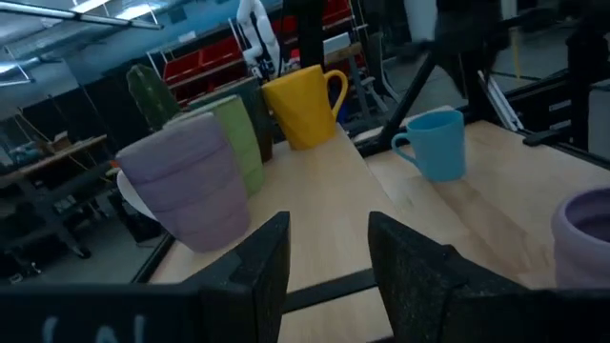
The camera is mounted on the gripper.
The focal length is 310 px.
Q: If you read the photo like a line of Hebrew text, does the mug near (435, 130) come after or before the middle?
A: before
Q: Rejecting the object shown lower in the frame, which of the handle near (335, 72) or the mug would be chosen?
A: the handle
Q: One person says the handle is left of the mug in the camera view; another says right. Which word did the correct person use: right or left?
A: left
